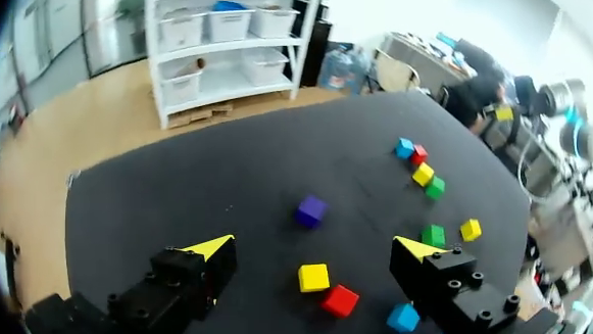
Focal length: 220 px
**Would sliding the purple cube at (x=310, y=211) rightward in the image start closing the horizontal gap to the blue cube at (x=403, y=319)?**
Yes

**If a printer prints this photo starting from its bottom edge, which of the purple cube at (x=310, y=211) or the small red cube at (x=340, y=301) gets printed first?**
The small red cube

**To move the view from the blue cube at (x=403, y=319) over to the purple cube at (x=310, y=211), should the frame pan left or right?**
Left

